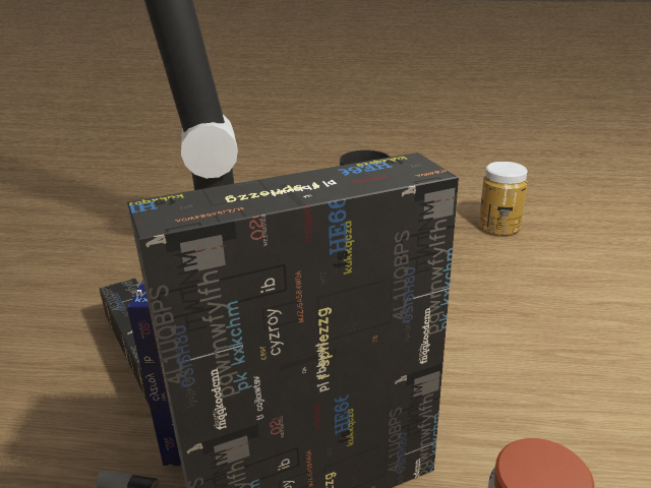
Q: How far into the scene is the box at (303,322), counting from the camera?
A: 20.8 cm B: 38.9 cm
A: B
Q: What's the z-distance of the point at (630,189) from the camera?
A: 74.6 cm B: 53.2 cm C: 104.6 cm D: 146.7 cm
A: C
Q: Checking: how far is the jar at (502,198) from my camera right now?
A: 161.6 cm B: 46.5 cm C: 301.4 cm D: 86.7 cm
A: D
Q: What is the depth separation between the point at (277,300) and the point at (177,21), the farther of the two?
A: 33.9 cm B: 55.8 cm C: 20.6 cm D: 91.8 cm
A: A
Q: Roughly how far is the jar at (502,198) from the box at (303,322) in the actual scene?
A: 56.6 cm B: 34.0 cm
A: A
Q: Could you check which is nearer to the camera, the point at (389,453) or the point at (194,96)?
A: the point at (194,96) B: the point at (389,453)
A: B
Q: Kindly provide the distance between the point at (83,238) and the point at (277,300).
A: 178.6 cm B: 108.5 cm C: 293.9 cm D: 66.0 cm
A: D
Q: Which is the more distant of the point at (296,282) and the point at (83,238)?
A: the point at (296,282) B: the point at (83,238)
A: B
